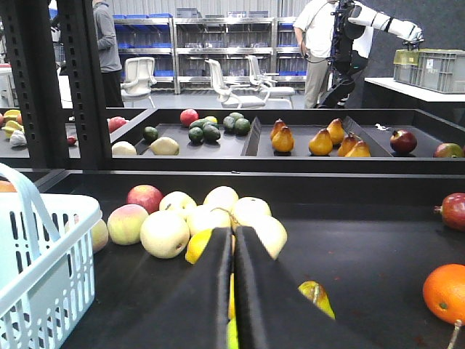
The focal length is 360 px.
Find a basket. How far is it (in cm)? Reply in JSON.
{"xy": [47, 289], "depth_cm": 40.3}
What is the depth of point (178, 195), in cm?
73.5
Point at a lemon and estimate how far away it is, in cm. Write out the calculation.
Position in the image: (197, 243)
Edges: (188, 261), (204, 230)
Size in the image = sqrt((204 - 188)**2 + (261 - 230)**2) = 35 px
Physical size ~ 5.7 cm
Distance from the camera = focal length * physical size / size in the image = 360 * 5.7 / 35 = 58.6 cm
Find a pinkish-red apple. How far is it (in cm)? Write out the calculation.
Position in the image: (189, 115)
Edges: (181, 122), (196, 110)
Size in the image = sqrt((196 - 181)**2 + (122 - 110)**2) = 19 px
Physical size ~ 8.3 cm
Distance from the camera = focal length * physical size / size in the image = 360 * 8.3 / 19 = 157.3 cm
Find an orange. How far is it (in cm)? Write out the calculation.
Position in the image: (445, 285)
Edges: (443, 265), (443, 320)
Size in the image = 320 - 265 = 55 px
Physical size ~ 7.1 cm
Distance from the camera = focal length * physical size / size in the image = 360 * 7.1 / 55 = 46.5 cm
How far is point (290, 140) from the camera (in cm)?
120.5
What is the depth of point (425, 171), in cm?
92.5
